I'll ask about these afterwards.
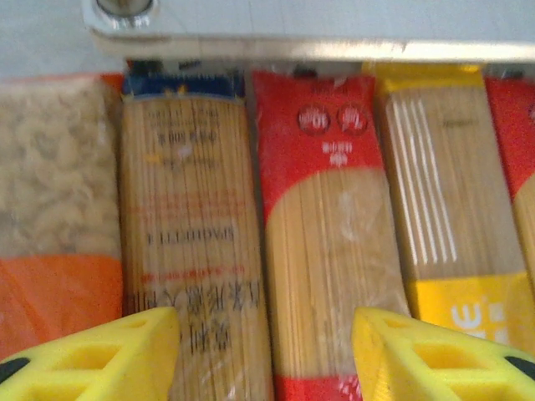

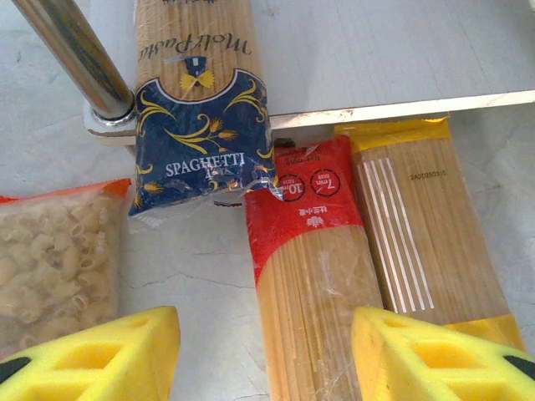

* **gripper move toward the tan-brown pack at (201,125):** left by 0.03 m, then up by 0.03 m, then forward by 0.10 m
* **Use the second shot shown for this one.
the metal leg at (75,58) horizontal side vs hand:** left
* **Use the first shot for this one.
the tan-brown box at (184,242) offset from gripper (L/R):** left by 0.04 m
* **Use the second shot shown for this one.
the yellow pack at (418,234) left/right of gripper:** right
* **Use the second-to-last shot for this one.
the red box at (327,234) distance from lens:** 0.19 m
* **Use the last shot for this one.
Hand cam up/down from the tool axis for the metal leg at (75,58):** up
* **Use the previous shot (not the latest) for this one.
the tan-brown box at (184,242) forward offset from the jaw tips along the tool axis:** 0.08 m
